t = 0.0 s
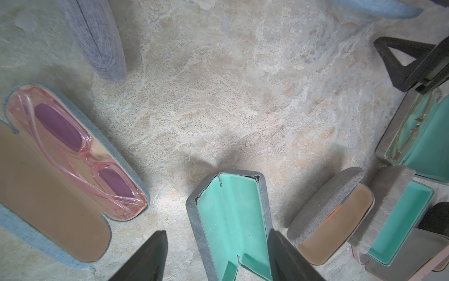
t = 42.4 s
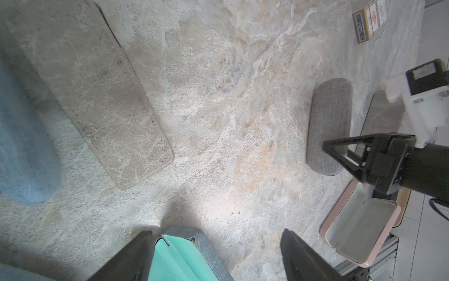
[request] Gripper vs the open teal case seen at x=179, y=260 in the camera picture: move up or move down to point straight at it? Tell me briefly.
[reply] Down, in its own frame.
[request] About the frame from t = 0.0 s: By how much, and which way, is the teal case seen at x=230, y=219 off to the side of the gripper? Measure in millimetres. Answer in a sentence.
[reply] My estimate is 18 millimetres right.
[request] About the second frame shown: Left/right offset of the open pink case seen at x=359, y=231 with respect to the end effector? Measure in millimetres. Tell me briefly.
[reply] About 322 millimetres right, I think.
